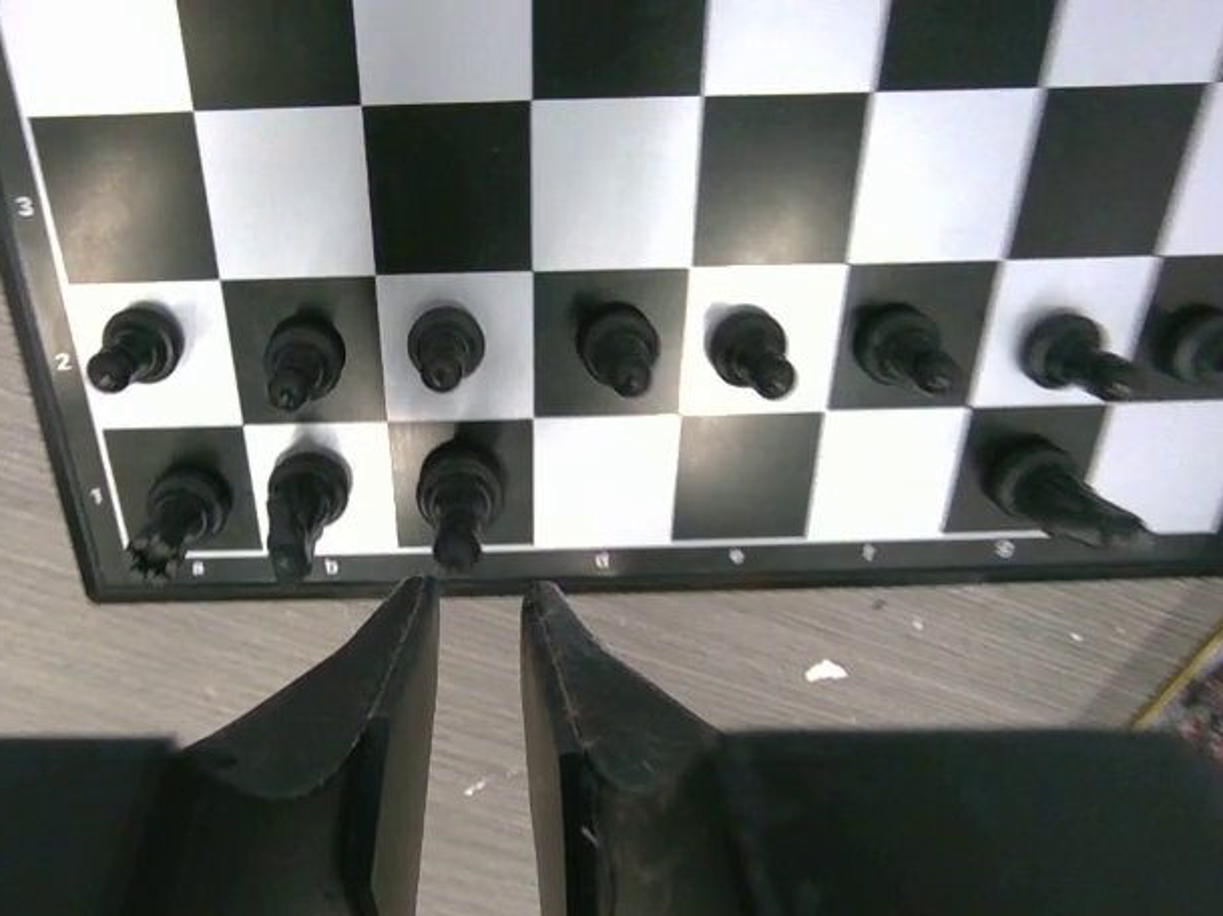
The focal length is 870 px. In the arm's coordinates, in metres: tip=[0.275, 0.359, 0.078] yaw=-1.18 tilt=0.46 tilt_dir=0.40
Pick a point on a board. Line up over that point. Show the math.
Board: at (989, 161)
Going straight down, the gripper lands at: (477, 506)
Gap right in the image ≈ 0.099 m
Gap up in the image ≈ 0.069 m
Image right, in the arm's axes = (cos(yaw), sin(yaw)) = (cos(-1.18), sin(-1.18)) = (0.381, -0.925)
Image up, in the arm's axes = (-sin(yaw), cos(yaw)) = (0.925, 0.381)
Move = gap right × image right + gap up × image up = 0.099 × (0.381, -0.925) + 0.069 × (0.925, 0.381) = (0.102, -0.065) m
Goal = tip + move = (0.275, 0.359) + (0.102, -0.065) = (0.377, 0.294) m
Length of the move = √(0.102² + (-0.065)²) = 0.121 m
Lined up before the move (within 0.02 m)? 0.121 ≥ 0.02, so no
